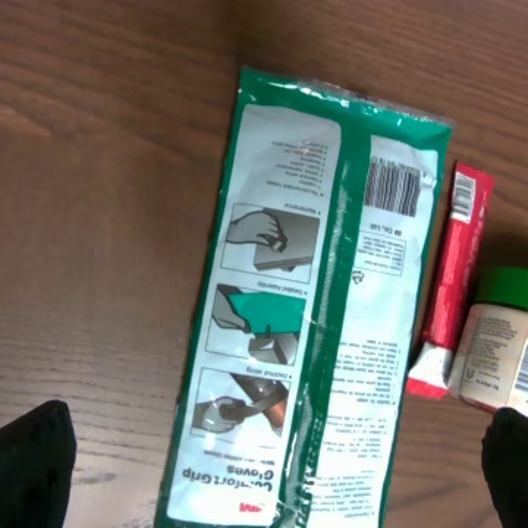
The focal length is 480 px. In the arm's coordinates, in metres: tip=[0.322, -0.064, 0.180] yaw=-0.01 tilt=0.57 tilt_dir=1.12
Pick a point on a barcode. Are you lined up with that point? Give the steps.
Barcode: pixel (393, 178)
Where the gripper would land: (198, 342)
Error right in the image ≈ 0.117 m
Error up in the image ≈ 0.099 m
Image right, in the arm's axes = (cos(yaw), sin(yaw)) = (cos(-0.01), sin(-0.01)) = (1.000, -0.010)
Image up, in the arm's axes = (-sin(yaw), cos(yaw)) = (0.010, 1.000)
Move = error right · image right + error up · image up = 0.117 · (1.000, -0.010) + 0.099 · (0.010, 1.000) = (0.118, 0.098) m
New position = tip + move = (0.322, -0.064) + (0.118, 0.098) = (0.440, 0.034) m
Length of the move = √(0.118² + 0.098²) = 0.153 m
Lined up (within 0.02 m)? 0.153 ≥ 0.02, so no
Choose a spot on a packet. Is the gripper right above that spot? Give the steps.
Packet: pixel (279, 455)
Where the gripper would land: (198, 342)
Error right in the image ≈ 0.047 m
Error up in the image ≈ -0.065 m
Image right, in the arm's axes = (cos(yaw), sin(yaw)) = (cos(-0.01), sin(-0.01)) = (1.000, -0.010)
Image up, in the arm's axes = (-sin(yaw), cos(yaw)) = (0.010, 1.000)
Move = error right · image right + error up · image up = 0.047 · (1.000, -0.010) + (-0.065) · (0.010, 1.000) = (0.046, -0.065) m
New position = tip + move = (0.322, -0.064) + (0.046, -0.065) = (0.368, -0.129) m
Length of the move = √(0.046² + (-0.065)²) = 0.080 m
Lined up (within 0.02 m)? 0.080 ≥ 0.02, so no
